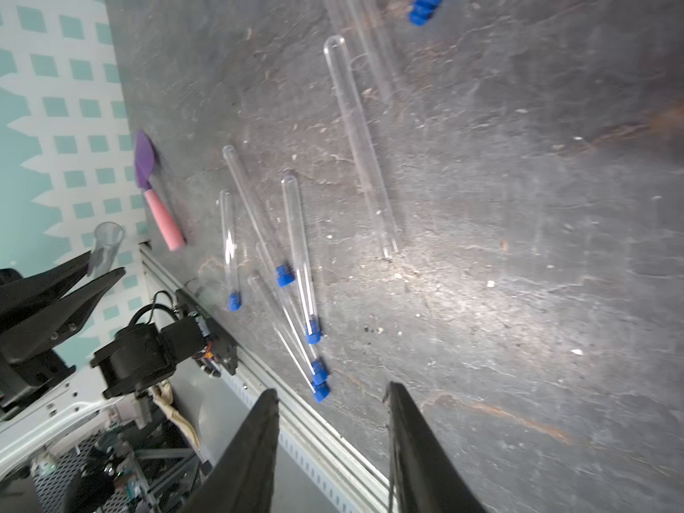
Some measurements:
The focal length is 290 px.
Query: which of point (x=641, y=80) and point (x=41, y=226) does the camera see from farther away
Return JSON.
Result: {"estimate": "point (x=41, y=226)"}
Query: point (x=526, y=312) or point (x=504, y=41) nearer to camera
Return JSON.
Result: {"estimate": "point (x=504, y=41)"}
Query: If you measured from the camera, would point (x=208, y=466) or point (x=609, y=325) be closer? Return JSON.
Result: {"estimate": "point (x=609, y=325)"}
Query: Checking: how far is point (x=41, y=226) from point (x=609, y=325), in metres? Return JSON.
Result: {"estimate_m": 0.813}
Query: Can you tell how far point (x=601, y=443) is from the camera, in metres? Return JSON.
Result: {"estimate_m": 0.172}
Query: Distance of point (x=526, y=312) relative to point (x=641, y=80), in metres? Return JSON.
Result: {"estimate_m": 0.115}
